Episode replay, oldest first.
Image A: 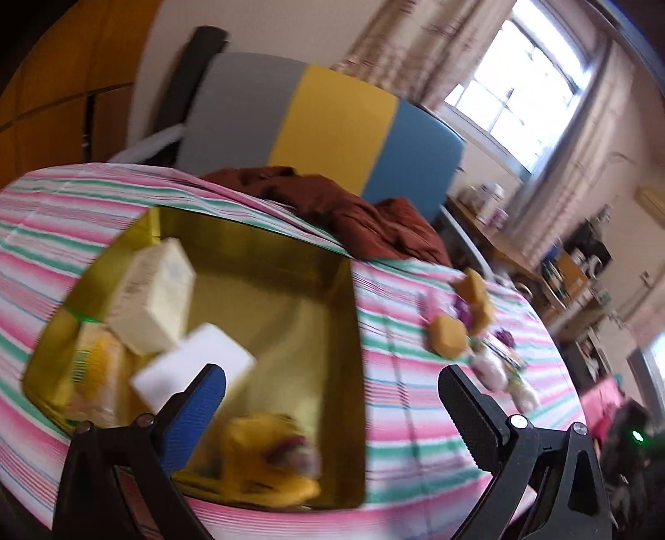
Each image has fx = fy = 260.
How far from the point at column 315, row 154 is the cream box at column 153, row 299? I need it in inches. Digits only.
33.7
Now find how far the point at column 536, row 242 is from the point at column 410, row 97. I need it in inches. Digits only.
48.5
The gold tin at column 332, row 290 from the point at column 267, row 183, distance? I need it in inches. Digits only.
12.2
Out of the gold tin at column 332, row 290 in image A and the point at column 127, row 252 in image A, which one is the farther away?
gold tin at column 332, row 290 in image A
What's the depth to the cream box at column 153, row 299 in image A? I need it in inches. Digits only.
6.2
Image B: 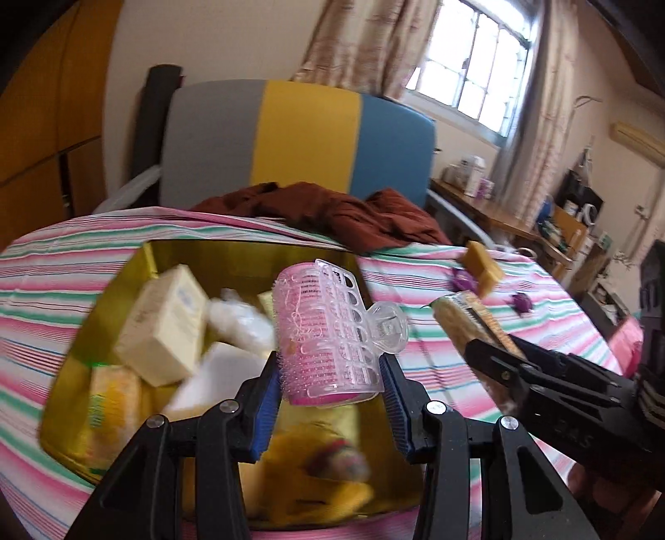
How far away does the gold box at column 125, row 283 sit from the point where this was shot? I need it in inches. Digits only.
8.6
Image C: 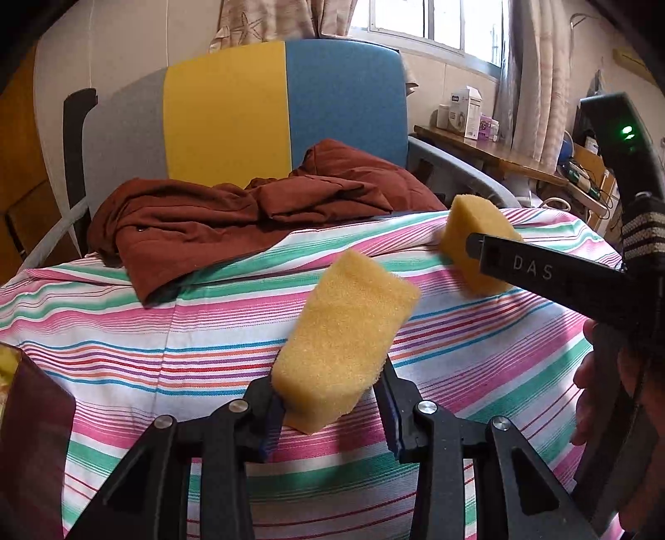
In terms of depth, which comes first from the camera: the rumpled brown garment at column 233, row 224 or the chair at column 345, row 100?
rumpled brown garment
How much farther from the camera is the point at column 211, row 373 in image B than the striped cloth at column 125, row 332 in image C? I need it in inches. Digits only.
1.6
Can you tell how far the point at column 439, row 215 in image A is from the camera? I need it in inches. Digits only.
41.3
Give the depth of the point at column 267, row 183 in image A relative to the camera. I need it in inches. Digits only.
19.6
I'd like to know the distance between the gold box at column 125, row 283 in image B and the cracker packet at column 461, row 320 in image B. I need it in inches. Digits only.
12.8
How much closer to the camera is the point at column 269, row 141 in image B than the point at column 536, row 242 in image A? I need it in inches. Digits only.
19.1
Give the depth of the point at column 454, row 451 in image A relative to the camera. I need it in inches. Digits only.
9.0
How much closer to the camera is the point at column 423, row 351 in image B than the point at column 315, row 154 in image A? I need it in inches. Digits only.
22.2
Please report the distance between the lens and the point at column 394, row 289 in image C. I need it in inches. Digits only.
3.9
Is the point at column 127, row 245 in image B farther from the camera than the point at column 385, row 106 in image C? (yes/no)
no
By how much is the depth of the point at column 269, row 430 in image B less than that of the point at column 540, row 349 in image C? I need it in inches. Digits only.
2.3
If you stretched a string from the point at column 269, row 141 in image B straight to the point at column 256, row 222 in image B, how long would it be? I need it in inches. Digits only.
22.2
